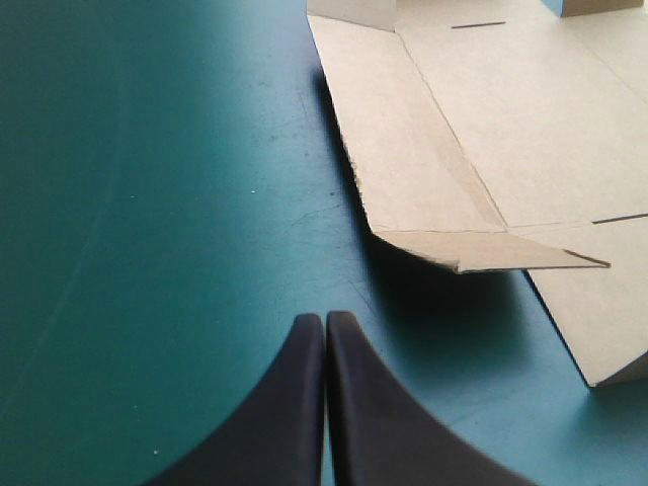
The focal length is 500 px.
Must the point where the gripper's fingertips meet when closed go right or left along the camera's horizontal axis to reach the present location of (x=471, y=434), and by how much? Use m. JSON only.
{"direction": "right", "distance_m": 0.072}

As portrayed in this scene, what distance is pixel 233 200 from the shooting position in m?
0.355

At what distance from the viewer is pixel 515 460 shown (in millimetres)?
240

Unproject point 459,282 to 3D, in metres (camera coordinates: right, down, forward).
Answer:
(0.085, 0.040, 0.307)

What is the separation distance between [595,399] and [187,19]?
502mm

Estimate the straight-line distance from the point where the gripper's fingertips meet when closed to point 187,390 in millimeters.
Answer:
169

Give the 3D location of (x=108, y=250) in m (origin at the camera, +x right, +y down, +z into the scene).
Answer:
(-0.136, 0.021, 0.325)

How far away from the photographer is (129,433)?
0.248m

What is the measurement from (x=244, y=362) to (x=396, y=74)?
11.90 inches

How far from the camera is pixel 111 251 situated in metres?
0.324

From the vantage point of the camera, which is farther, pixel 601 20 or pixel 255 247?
pixel 601 20

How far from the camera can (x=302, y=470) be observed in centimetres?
6.1

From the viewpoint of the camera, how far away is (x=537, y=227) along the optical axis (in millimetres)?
339

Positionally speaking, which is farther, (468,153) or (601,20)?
(601,20)

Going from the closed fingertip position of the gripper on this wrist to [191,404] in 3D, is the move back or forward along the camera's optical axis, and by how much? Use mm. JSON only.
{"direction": "forward", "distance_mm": 137}

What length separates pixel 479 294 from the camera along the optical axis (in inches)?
11.90

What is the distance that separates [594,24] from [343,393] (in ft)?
1.908

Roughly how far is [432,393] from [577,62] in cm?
37.5

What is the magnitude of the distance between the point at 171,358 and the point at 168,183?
0.142 metres

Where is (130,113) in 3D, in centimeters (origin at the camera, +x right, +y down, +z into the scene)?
(-16.0, -8.8, 42.5)

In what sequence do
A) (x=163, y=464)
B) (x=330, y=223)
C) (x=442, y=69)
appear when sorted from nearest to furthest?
(x=163, y=464) < (x=330, y=223) < (x=442, y=69)

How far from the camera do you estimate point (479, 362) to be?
27.2 centimetres

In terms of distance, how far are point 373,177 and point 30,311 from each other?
0.743 ft

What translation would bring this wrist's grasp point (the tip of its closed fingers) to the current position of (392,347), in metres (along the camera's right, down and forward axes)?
(0.038, 0.040, 0.158)

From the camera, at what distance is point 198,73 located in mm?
468

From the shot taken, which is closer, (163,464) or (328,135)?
(163,464)

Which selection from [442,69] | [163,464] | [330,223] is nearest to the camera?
[163,464]
